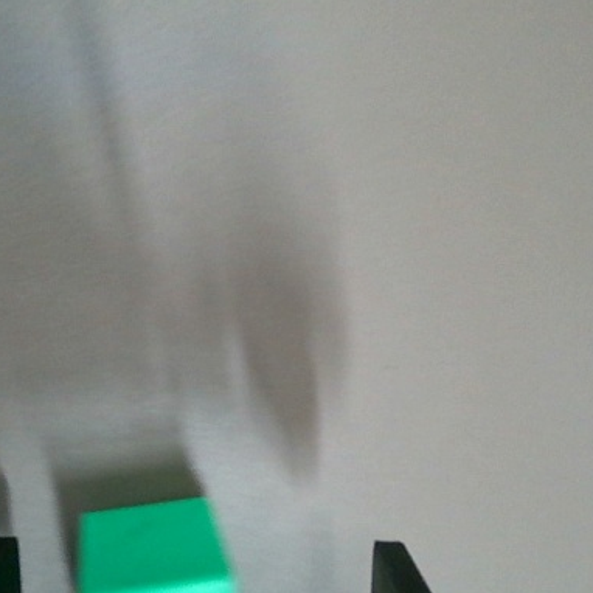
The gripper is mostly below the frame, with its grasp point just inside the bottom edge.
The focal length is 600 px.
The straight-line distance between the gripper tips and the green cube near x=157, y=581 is 31 millimetres.
